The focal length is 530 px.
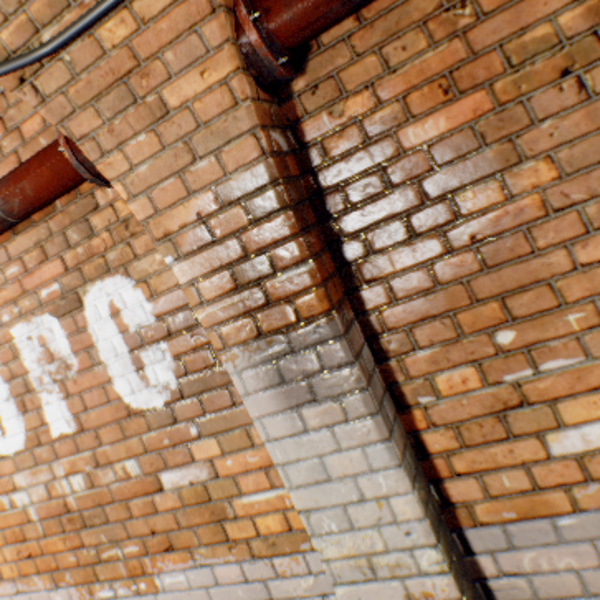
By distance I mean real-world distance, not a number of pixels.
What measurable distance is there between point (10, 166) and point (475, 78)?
2034mm

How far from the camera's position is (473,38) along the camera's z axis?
1666 millimetres

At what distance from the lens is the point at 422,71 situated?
173 cm

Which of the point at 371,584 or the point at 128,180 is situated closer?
the point at 128,180

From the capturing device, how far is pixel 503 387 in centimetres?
195

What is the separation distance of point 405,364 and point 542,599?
884mm

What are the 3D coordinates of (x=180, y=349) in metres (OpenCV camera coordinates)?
(-0.53, 0.20, 2.28)

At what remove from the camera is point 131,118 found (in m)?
1.71

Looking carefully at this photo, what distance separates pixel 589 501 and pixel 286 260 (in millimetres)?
1226

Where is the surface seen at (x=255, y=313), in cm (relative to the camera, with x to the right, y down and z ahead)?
(-17, 4, 189)

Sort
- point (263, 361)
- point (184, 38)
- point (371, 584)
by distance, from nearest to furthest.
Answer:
1. point (184, 38)
2. point (263, 361)
3. point (371, 584)

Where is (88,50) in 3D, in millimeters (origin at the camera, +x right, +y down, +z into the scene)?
(-715, -844, 1599)

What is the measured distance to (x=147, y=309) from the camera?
2282mm

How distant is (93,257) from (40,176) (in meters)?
0.44

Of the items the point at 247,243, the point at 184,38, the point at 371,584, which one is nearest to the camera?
the point at 184,38

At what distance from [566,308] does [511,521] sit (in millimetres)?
769

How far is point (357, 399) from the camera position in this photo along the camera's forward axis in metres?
1.89

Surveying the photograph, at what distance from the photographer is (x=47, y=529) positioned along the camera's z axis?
2820 millimetres

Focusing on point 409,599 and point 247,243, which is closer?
point 247,243

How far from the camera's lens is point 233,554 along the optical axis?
2.48 metres

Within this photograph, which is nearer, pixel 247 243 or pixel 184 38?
pixel 184 38

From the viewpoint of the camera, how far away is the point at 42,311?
2466 millimetres

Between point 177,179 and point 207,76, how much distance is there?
0.37m
